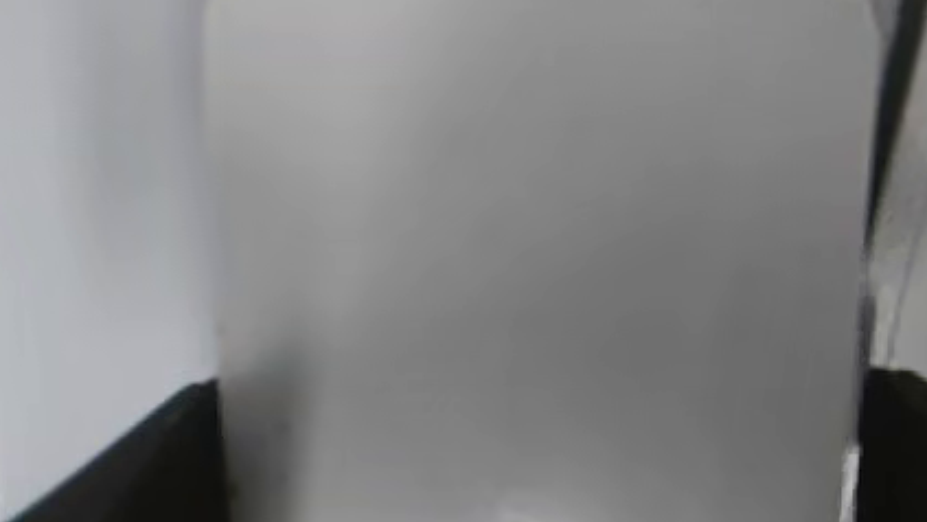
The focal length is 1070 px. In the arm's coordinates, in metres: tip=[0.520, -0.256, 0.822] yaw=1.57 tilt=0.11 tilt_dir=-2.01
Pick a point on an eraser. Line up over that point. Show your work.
Eraser: at (540, 305)
Going straight down, the gripper lands at: (544, 446)
Error right in the image ≈ 0.001 m
Error up in the image ≈ 0.025 m
Image right, in the arm's axes = (cos(yaw), sin(yaw)) = (cos(1.57), sin(1.57)) = (0.001, 1.000)
Image up, in the arm's axes = (-sin(yaw), cos(yaw)) = (-1.000, 0.001)
Move = error right · image right + error up · image up = 0.001 · (0.001, 1.000) + 0.025 · (-1.000, 0.001) = (-0.025, 0.001) m
Goal = tip + move = (0.520, -0.256) + (-0.025, 0.001) = (0.495, -0.255) m
Length of the move = √((-0.025)² + 0.001²) = 0.025 m
Already lined up (within 0.02 m)? 0.025 ≥ 0.02, so no
